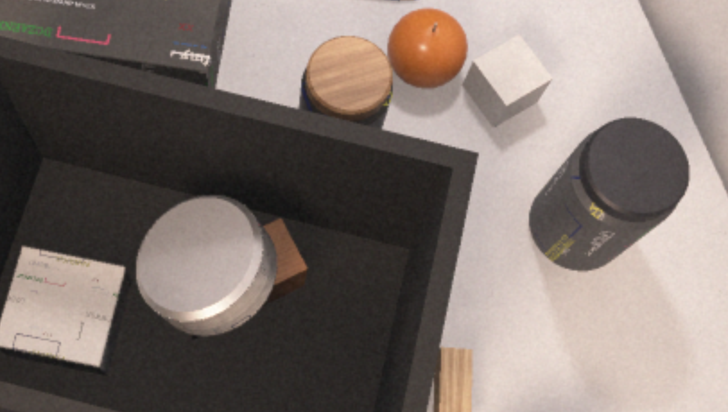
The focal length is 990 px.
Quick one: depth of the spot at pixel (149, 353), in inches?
26.5

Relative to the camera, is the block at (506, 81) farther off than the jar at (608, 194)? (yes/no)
Yes.

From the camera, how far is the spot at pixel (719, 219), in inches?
29.7

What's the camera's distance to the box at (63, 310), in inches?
25.1

